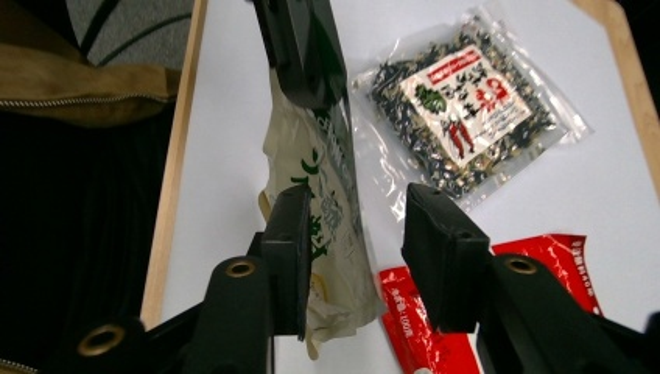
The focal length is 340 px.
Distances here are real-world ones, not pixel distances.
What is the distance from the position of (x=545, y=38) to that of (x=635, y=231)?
24.8 cm

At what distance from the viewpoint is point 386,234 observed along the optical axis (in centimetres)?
29.4

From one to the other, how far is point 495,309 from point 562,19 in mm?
521

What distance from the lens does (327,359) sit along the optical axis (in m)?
0.254

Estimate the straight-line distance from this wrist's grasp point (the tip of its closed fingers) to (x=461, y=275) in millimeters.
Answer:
46

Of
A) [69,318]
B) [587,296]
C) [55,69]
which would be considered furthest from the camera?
[587,296]

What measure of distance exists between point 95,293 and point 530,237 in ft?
1.269

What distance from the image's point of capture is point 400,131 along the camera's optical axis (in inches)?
12.46

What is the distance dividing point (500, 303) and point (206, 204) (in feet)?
0.795

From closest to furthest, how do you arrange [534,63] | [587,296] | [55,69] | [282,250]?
[282,250]
[55,69]
[587,296]
[534,63]

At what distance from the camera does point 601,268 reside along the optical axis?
336 millimetres

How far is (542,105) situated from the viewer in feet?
1.205

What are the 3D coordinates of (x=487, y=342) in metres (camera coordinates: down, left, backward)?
(0.032, -0.033, -0.070)

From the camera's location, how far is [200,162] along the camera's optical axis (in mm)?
278

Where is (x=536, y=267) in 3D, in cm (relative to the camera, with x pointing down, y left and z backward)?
(1.6, -4.2, -6.8)

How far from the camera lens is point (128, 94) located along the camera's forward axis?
11.98 inches

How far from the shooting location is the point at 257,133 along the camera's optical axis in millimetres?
296

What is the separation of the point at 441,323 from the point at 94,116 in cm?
32.1

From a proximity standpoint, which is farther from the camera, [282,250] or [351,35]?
[351,35]

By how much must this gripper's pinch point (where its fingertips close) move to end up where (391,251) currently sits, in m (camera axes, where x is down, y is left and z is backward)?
(0.049, -0.044, -0.178)

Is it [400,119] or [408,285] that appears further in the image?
[400,119]

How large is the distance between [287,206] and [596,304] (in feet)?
1.212

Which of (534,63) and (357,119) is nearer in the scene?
(357,119)

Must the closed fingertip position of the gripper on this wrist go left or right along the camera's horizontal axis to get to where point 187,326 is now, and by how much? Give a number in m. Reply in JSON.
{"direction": "left", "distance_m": 0.036}

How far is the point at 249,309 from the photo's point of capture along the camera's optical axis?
0.189 feet

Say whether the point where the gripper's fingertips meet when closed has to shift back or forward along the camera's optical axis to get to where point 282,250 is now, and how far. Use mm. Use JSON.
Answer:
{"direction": "back", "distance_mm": 40}

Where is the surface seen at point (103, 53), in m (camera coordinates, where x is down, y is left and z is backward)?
(-0.400, 0.678, -1.007)
